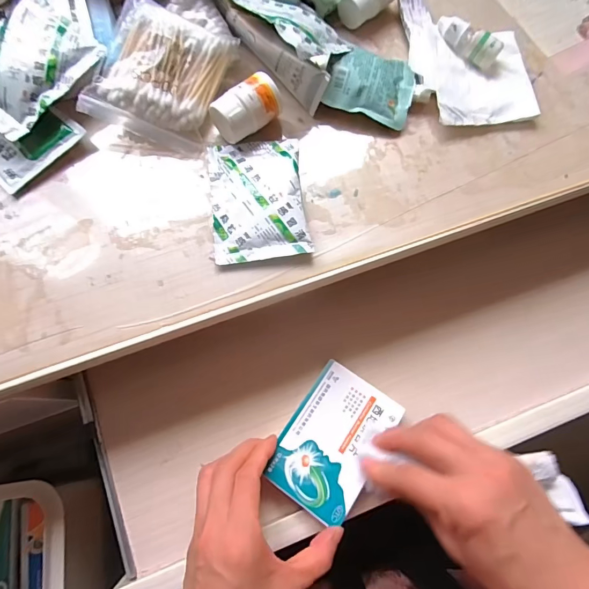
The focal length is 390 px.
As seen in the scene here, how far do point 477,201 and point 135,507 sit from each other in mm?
369

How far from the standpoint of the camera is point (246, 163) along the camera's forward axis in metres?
0.29

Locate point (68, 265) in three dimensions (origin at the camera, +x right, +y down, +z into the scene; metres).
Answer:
(-0.159, -0.020, 0.273)

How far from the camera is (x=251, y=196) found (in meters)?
0.28

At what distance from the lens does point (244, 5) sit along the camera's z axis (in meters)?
0.28

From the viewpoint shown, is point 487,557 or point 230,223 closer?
point 487,557

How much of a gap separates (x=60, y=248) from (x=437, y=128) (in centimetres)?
30.3

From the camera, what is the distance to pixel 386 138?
31.2cm

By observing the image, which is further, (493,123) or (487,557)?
(493,123)

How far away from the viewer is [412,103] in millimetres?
310

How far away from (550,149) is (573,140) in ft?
0.07

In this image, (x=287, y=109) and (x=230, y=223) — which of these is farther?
(x=287, y=109)

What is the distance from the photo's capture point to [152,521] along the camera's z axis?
32.6 cm

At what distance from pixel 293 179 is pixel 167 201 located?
95mm

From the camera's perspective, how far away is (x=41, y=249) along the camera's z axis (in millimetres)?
277

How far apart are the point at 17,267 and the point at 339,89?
26.9cm

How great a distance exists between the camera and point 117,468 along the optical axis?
0.33 meters

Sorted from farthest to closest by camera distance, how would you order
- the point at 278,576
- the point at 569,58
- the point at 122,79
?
the point at 569,58, the point at 122,79, the point at 278,576

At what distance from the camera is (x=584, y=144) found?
0.32 metres

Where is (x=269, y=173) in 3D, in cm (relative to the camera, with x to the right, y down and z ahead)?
(-1.9, -8.9, 28.5)

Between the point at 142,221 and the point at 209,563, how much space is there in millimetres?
232

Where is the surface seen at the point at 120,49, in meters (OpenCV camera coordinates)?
(-0.127, -0.180, 0.285)

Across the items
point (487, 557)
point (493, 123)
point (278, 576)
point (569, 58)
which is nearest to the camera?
point (487, 557)
